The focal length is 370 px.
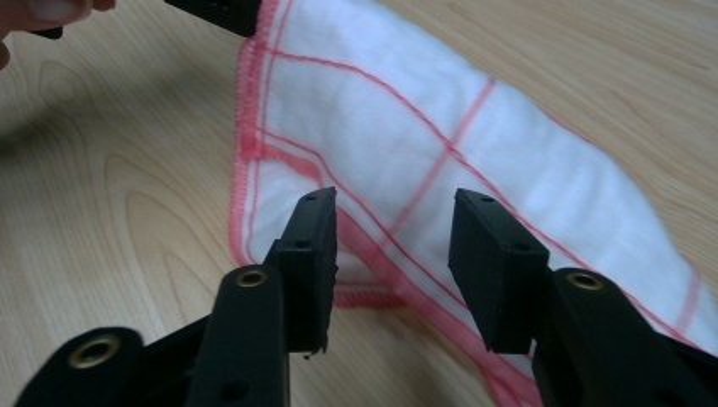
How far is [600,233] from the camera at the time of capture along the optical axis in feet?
0.318

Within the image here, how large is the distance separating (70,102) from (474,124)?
21.5 centimetres

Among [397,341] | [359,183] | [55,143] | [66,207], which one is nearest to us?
[359,183]

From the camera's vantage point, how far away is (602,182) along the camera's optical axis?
0.103 m

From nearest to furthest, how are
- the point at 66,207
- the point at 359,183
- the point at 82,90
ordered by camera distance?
the point at 359,183, the point at 66,207, the point at 82,90

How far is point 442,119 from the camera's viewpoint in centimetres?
10.5

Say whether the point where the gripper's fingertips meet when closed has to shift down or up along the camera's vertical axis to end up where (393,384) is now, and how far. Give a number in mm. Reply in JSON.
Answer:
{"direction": "down", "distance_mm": 53}

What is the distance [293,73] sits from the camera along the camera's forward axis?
125 millimetres

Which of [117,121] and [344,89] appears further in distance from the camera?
[117,121]

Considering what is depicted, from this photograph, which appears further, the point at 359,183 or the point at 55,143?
the point at 55,143

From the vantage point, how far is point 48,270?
0.145 metres

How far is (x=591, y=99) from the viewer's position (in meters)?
0.195

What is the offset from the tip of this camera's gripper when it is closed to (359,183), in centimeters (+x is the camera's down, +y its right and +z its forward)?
(-1.2, -0.8, -0.6)

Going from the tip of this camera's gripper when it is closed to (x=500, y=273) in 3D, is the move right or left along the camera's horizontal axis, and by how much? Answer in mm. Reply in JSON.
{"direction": "right", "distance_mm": 18}

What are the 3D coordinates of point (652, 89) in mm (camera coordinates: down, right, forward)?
(-62, 160, 199)

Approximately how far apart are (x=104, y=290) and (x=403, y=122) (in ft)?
0.424

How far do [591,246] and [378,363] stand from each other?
75 mm

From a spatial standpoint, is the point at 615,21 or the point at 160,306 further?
the point at 615,21

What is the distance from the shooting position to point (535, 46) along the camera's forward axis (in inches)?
8.70

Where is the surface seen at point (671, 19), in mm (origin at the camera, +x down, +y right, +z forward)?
(-117, 200, 234)

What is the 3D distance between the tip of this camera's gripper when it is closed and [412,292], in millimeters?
31

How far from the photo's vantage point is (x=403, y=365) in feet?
0.407

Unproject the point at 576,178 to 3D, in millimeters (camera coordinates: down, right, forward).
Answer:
(-7, 60, 102)

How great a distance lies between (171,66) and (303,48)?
0.130 meters

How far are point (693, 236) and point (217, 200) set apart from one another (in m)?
0.200

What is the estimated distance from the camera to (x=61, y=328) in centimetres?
13.3

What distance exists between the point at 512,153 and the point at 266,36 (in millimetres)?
95
